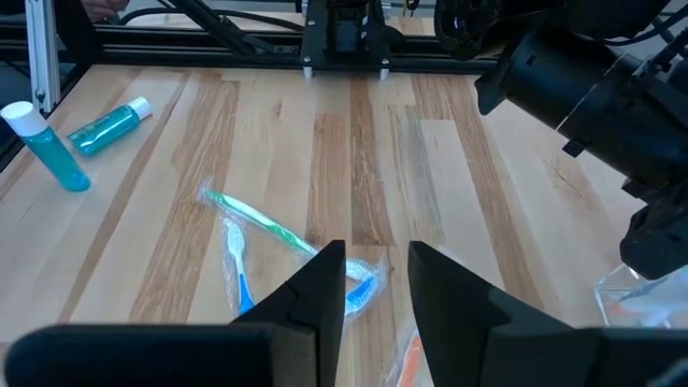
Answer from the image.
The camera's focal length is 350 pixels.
1. how much to move the arm left or right and up or down so it lines up with the toothbrushing station at (644, 292)
1: right by 23.0 cm, down by 11.6 cm 2: left by 23.0 cm, up by 11.6 cm 3: right by 23.0 cm, up by 11.6 cm 4: left by 23.0 cm, down by 11.6 cm
1
2. From the jaws, how far left or right is the green brush at (258, 219)?
1: left by 9.2 cm 2: right by 9.2 cm
1
3. Give the along-axis distance from the fingertip plane to the toothbrushing station at (644, 292).
1: 24.7 cm 2: 13.6 cm
2
